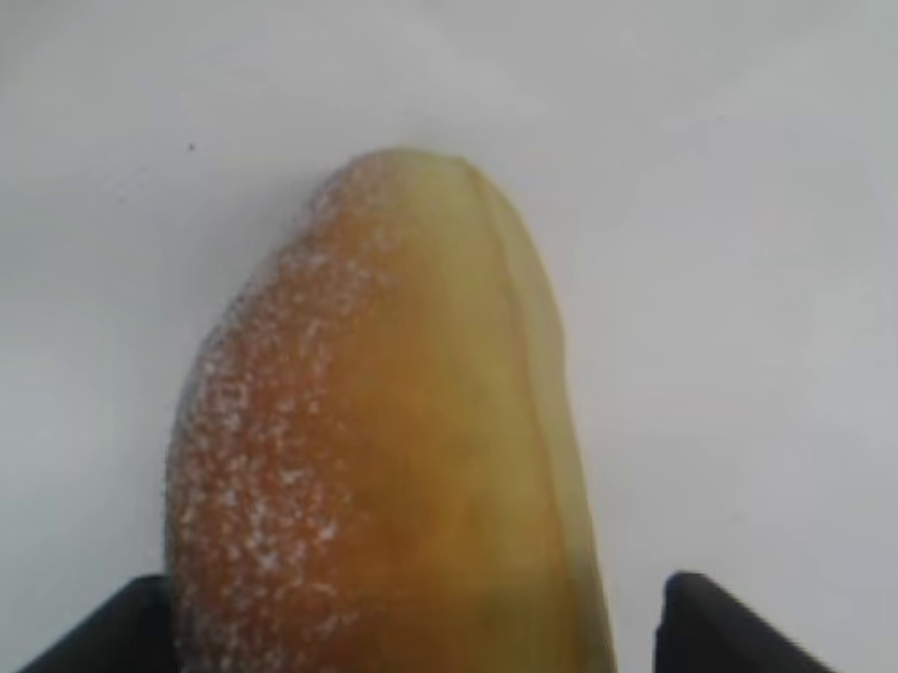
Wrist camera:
Teleop question: on the wrist feed, do I drive up or down to aim at the bread at (x=391, y=614)? up
Need depth of the bread at (x=391, y=614) from the camera. Give it in m. Round it. Leave out the unit. 0.11
